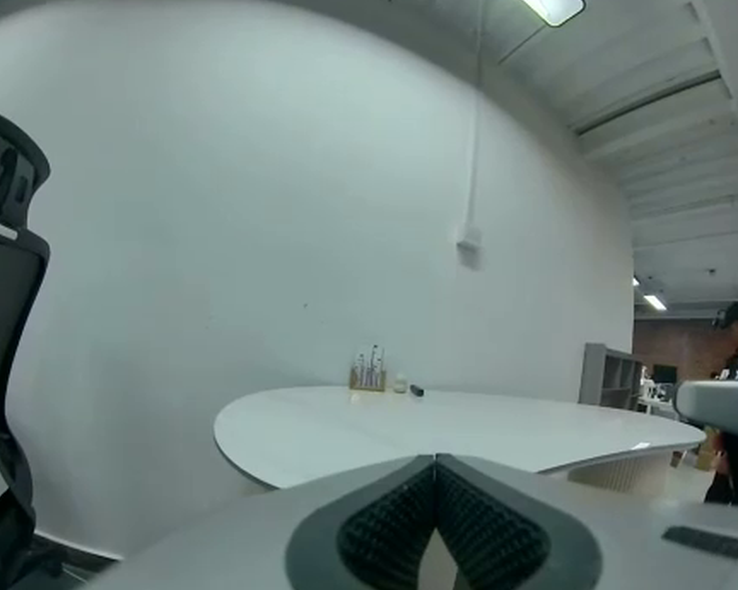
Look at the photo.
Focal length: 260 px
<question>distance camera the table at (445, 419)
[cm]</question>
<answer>Somewhere near 47.2 cm.</answer>
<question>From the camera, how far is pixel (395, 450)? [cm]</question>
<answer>Roughly 31.4 cm from the viewpoint.</answer>
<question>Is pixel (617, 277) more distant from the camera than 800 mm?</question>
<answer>yes</answer>
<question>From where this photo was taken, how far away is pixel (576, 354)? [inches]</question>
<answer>Roughly 43.5 in from the viewpoint.</answer>
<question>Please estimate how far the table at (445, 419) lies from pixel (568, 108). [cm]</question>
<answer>Roughly 205.3 cm in a straight line.</answer>
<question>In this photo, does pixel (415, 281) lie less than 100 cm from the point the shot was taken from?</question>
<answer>yes</answer>
